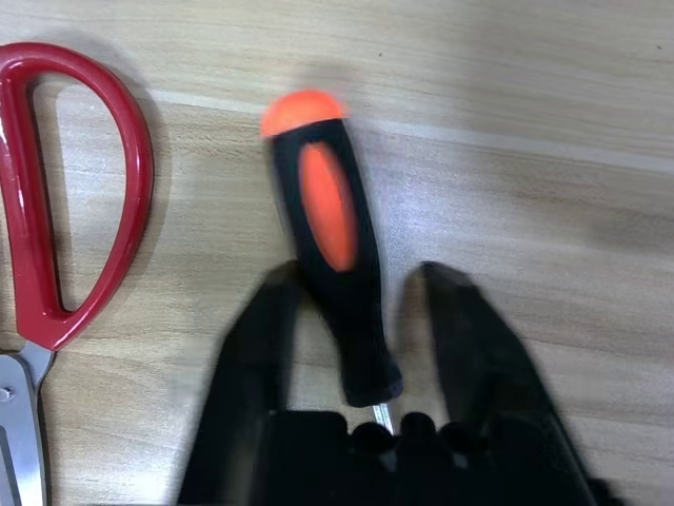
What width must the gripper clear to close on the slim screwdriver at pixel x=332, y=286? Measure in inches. It measures about 0.8 in.
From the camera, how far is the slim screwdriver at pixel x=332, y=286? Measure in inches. About 4.1 in.
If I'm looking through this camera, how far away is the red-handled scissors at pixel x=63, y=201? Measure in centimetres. The red-handled scissors at pixel x=63, y=201 sits about 11.9 cm away.
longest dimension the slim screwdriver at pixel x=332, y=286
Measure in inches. It's 3.2 in long.
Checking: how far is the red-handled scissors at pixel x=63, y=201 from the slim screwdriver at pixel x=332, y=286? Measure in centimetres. It comes to 8.2 cm.
